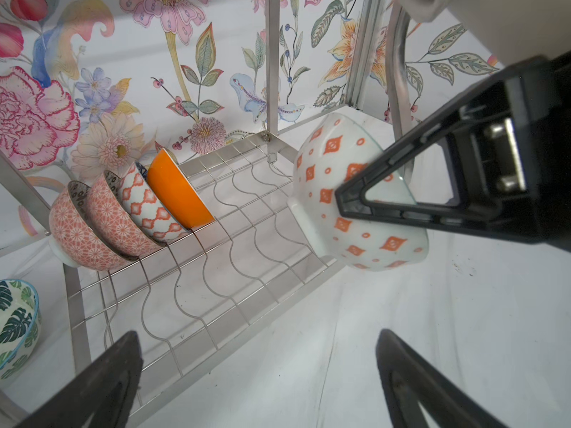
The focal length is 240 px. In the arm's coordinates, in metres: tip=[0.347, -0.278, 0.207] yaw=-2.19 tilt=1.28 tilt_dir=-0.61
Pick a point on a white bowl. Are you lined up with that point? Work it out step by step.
White bowl: at (315, 193)
Where the gripper would land if lowered straight down: (267, 424)
Gap right in the picture ~ 0.032 m
Gap up in the picture ~ 0.072 m
Picture right, in the arm's axes = (cos(yaw), sin(yaw)) = (cos(-2.19), sin(-2.19)) = (-0.580, -0.814)
Picture up, in the arm's axes = (-sin(yaw), cos(yaw)) = (0.814, -0.580)
Move = gap right * picture right + gap up * picture up = 0.032 * (-0.580, -0.814) + 0.072 * (0.814, -0.580) = (0.040, -0.068) m
Goal = tip + move = (0.347, -0.278) + (0.040, -0.068) = (0.387, -0.346) m
Length of the move = sqrt(0.040**2 + (-0.068)**2) = 0.079 m
Lined up (within 0.02 m)? 0.079 >= 0.02, so no
